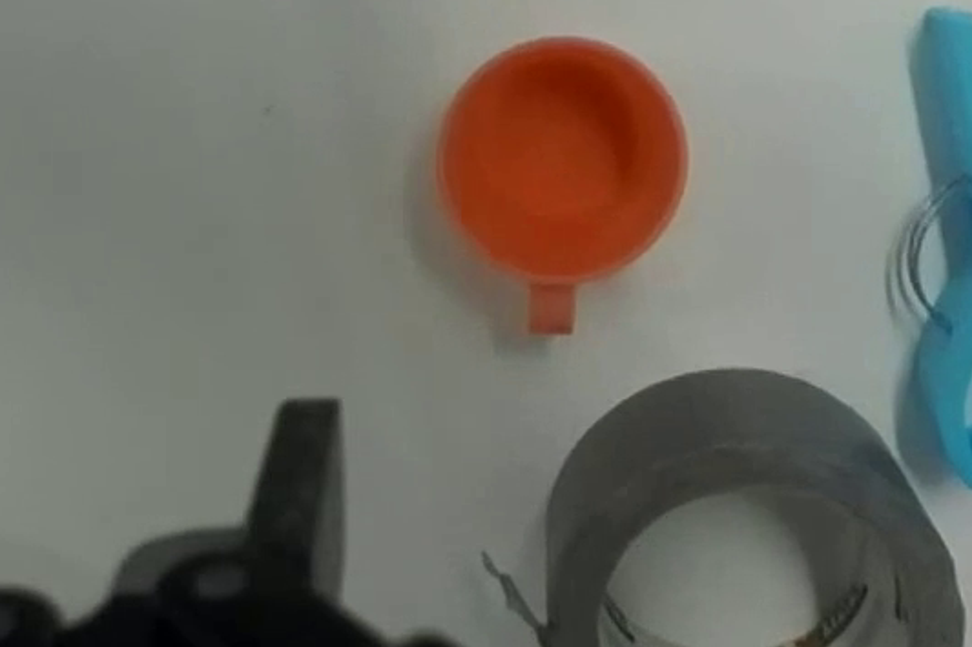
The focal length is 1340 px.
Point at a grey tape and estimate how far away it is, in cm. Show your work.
Position in the image: (735, 429)
Edge pixels: (548, 565), (949, 556)
Apparent size = √((949 - 548)² + (565 - 556)²) = 401 px
True size ≈ 9.6 cm
Distance from the camera = focal length × true size / apparent size = 1340 × 9.6 / 401 = 32.1 cm
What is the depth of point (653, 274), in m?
0.355
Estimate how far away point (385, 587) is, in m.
0.387
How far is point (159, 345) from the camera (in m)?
0.369
